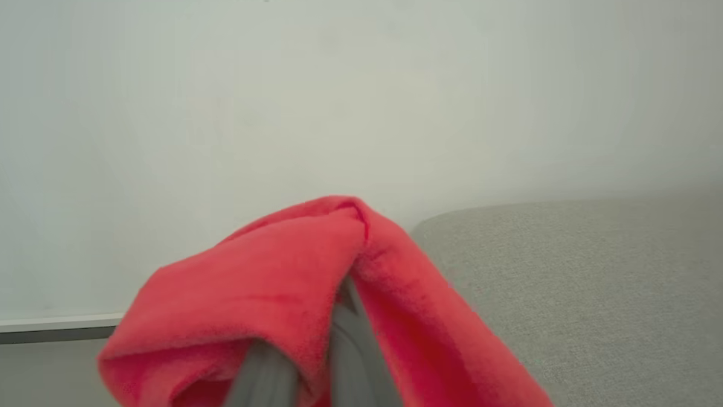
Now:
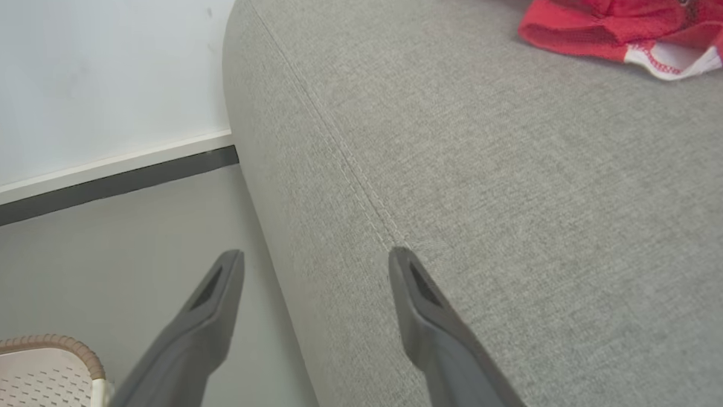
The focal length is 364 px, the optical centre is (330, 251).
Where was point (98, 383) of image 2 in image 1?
out of view
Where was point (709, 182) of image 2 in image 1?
out of view
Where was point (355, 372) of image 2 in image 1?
out of view
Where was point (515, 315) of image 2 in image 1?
out of view
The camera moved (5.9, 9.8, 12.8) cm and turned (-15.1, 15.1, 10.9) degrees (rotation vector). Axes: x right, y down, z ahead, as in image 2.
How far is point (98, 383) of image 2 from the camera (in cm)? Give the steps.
Same point in image 1: out of view, so can't triangulate
Depth ≈ 28.6 cm
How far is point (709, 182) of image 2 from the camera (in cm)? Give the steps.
Same point in image 1: out of view, so can't triangulate
Depth ≈ 13.4 cm
